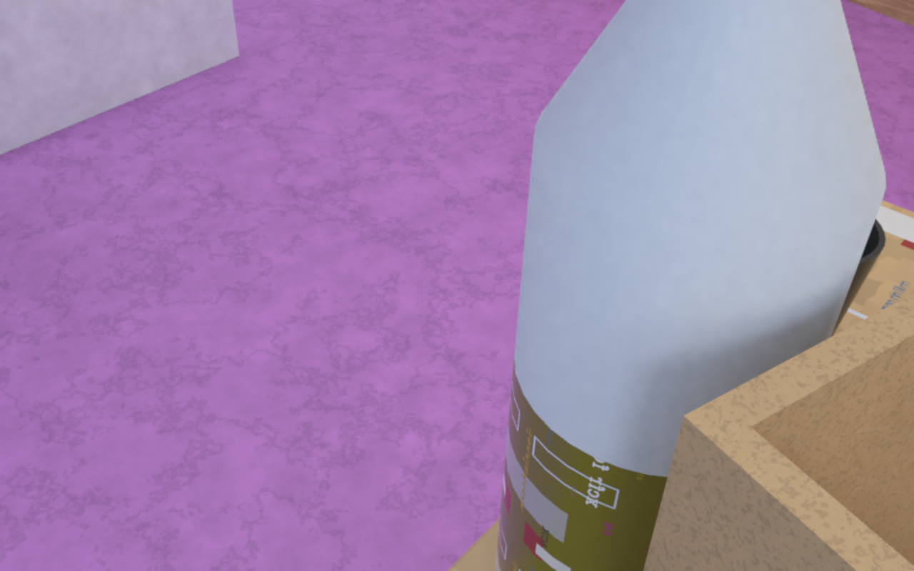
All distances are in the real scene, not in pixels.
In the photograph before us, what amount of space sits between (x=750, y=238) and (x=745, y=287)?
0.51 inches

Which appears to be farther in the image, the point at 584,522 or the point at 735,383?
the point at 584,522

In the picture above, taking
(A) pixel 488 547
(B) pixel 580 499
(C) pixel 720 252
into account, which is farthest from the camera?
(A) pixel 488 547

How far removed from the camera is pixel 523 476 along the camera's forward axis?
29.4 centimetres

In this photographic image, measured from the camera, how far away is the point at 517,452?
0.29 meters

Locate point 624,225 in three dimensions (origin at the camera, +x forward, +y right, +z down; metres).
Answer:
(0.212, 0.038, -0.013)

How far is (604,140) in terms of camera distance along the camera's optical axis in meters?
0.21

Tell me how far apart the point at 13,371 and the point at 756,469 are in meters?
1.48

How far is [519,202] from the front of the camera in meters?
1.84

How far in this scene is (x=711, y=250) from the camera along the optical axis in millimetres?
207

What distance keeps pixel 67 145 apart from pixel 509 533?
6.183 feet

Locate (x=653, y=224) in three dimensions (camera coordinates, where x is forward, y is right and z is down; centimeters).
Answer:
(20.9, 4.4, -1.4)

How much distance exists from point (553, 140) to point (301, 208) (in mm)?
1616

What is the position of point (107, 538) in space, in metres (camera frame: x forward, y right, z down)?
(1.218, -0.454, 0.329)

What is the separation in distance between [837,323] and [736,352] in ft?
0.96

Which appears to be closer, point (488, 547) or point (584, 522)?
point (584, 522)

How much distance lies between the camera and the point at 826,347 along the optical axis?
0.20 m

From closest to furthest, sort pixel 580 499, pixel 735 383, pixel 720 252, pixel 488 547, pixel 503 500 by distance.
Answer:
pixel 720 252, pixel 735 383, pixel 580 499, pixel 503 500, pixel 488 547

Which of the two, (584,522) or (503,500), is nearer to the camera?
(584,522)

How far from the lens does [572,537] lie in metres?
0.28

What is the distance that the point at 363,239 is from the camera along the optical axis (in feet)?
5.70

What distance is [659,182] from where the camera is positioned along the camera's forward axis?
0.21 meters

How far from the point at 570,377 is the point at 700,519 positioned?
0.07 m
